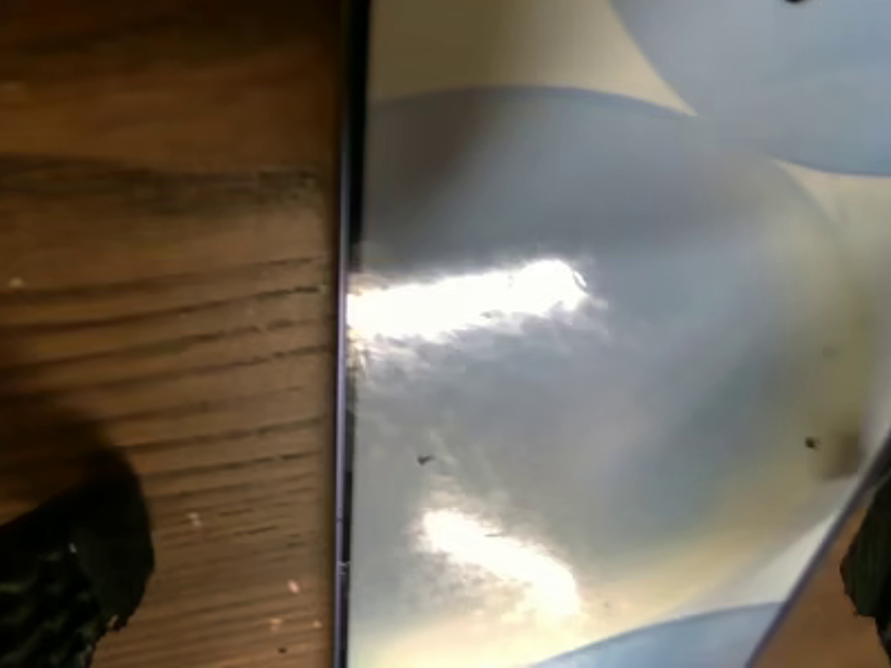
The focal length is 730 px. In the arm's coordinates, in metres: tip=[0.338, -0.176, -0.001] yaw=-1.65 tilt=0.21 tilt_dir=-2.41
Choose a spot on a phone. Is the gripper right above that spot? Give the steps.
Phone: pixel (720, 110)
Spot straight below the gripper: (459, 519)
Offset right in the picture: about 0.024 m
Offset up in the picture: about 0.056 m
Picture right, in the arm's axes = (cos(yaw), sin(yaw)) = (cos(-1.65), sin(-1.65)) = (-0.079, -0.997)
Picture up, in the arm's axes = (-sin(yaw), cos(yaw)) = (0.997, -0.079)
Move = offset right * picture right + offset up * picture up = 0.024 * (-0.079, -0.997) + 0.056 * (0.997, -0.079) = (0.054, -0.028) m
New position = tip + move = (0.338, -0.176) + (0.054, -0.028) = (0.392, -0.204) m
Length of the move = sqrt(0.054^2 + (-0.028)^2) = 0.061 m
Lined up (within 0.02 m)? 0.061 >= 0.02, so no
